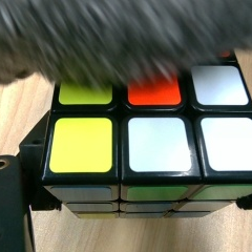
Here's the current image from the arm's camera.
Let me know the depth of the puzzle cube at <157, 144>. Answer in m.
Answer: 0.067 m
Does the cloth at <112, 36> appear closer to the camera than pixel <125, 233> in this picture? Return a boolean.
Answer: true
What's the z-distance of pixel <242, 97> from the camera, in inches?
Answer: 3.0 in
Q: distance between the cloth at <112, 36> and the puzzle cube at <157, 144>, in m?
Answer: 0.034 m
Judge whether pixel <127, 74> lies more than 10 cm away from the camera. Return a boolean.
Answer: false
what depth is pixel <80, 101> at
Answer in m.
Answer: 0.074 m
